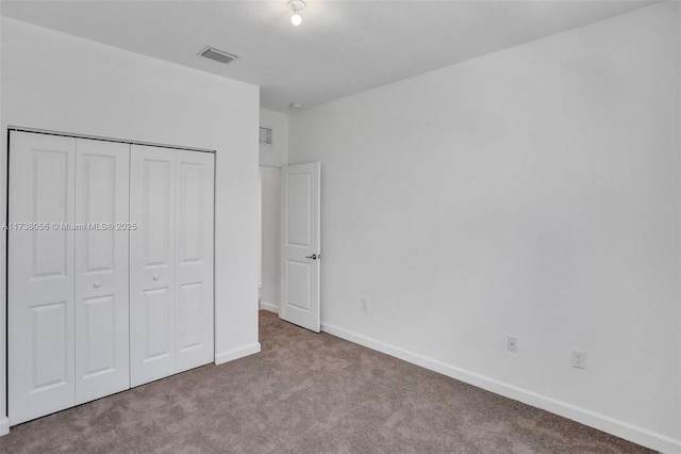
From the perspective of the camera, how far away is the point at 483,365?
3.11m

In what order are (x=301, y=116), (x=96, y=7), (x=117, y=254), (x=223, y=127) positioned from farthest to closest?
1. (x=301, y=116)
2. (x=223, y=127)
3. (x=117, y=254)
4. (x=96, y=7)

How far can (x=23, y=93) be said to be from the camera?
8.26 feet

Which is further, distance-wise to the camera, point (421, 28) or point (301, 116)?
point (301, 116)

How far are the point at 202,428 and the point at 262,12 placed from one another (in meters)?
2.77

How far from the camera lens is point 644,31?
7.70 ft

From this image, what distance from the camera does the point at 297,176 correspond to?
15.3ft

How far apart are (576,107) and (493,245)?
116cm

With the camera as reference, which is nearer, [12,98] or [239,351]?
[12,98]

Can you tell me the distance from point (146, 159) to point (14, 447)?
6.98 feet

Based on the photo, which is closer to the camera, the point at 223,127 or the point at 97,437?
the point at 97,437

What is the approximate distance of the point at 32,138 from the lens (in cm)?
258

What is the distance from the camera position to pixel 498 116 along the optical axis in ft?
9.86

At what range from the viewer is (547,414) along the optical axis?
8.82 feet

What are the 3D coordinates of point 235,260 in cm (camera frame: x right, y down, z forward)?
(-104, 33, 366)

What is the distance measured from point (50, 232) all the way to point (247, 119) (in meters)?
1.91

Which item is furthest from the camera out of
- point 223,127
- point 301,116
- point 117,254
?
point 301,116

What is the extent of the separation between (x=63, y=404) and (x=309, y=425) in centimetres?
183

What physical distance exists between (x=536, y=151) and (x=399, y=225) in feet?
4.56

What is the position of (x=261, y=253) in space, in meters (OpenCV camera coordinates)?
(-1.24, 0.41, 5.80)

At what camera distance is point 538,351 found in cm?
279

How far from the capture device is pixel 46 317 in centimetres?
265

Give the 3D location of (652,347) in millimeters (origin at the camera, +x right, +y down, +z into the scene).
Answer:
(1975, 764, 2340)
